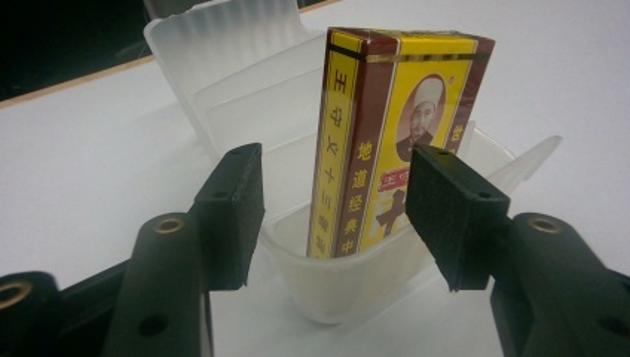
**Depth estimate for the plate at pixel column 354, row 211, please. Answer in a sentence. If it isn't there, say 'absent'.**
absent

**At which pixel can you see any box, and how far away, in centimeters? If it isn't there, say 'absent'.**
column 394, row 142, 11.4cm

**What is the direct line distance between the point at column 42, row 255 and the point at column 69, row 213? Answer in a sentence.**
The direct distance between the point at column 42, row 255 and the point at column 69, row 213 works out to 3.4cm.

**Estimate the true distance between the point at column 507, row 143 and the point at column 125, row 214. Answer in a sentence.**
Taking depth into account, the point at column 507, row 143 and the point at column 125, row 214 are 29.7cm apart.

